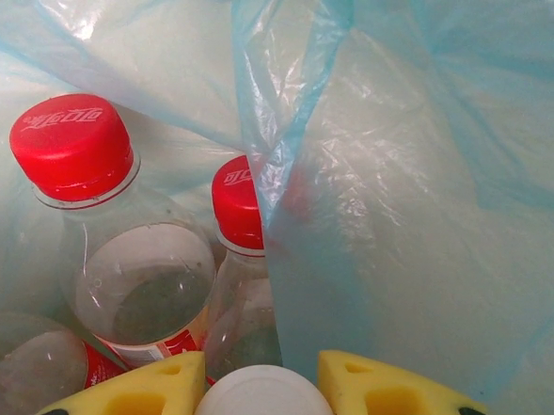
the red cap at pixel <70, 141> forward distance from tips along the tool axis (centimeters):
3.6
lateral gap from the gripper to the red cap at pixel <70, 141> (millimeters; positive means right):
-52
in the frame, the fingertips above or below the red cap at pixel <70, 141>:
below
